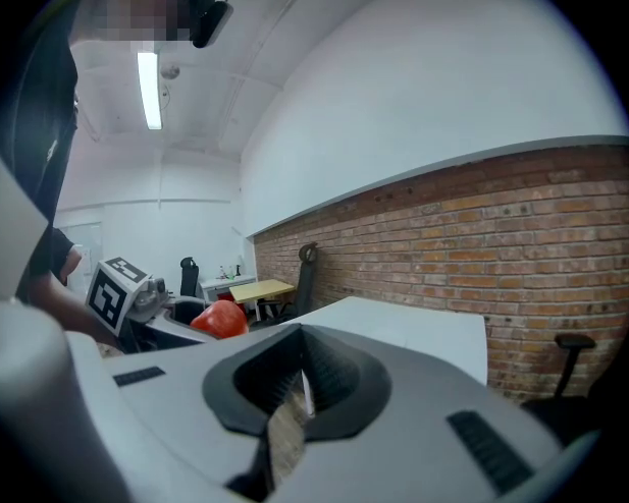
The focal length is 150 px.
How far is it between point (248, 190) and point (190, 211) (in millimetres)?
982

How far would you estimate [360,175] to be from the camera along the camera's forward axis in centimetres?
77.5

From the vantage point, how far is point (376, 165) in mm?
694

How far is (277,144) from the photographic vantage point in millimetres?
1433

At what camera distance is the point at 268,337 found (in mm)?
86

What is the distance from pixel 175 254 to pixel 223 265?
0.748 m

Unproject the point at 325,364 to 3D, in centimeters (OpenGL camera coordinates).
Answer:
(0.7, -6.7, -8.0)

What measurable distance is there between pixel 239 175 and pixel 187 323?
3.030 metres

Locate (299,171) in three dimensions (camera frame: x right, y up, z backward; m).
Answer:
(-0.123, 0.661, -1.187)

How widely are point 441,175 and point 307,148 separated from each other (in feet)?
3.120

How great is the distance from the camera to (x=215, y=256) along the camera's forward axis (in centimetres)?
215.7

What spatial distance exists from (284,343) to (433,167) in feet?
2.706

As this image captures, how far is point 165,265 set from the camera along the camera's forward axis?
1678mm

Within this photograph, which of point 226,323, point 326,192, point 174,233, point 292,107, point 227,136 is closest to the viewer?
point 226,323

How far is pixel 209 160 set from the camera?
7.176ft

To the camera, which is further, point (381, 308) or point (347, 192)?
point (347, 192)

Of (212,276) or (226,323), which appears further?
(212,276)

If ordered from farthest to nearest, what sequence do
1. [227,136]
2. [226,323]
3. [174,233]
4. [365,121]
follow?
[227,136] → [174,233] → [365,121] → [226,323]

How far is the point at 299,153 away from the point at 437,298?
1.391m

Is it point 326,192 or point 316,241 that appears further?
point 316,241

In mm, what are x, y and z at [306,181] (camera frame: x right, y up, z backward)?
(-61, 537, -1126)

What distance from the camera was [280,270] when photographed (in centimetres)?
180.3

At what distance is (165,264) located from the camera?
1679 mm
